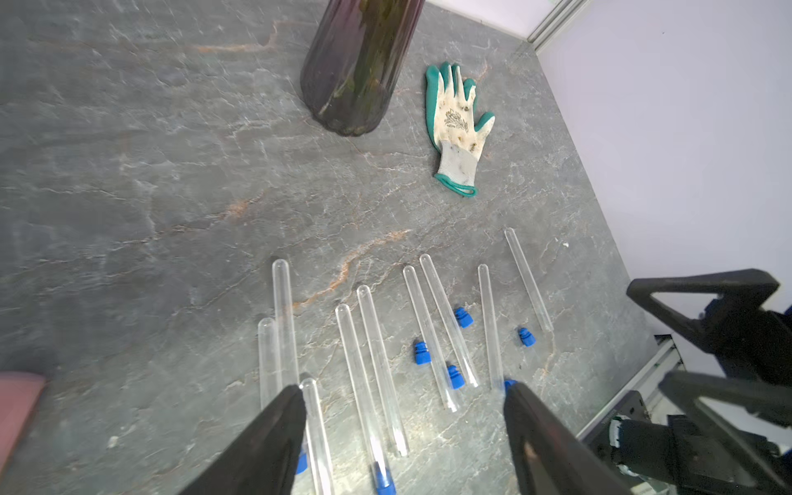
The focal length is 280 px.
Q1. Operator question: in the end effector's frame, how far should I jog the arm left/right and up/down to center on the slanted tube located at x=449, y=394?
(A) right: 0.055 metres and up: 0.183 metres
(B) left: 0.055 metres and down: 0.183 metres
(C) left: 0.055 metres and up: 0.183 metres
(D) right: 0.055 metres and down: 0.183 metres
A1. D

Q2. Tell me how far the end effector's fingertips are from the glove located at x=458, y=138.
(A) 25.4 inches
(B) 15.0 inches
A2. B

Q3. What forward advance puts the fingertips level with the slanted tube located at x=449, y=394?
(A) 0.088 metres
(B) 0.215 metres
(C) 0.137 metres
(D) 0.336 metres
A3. C

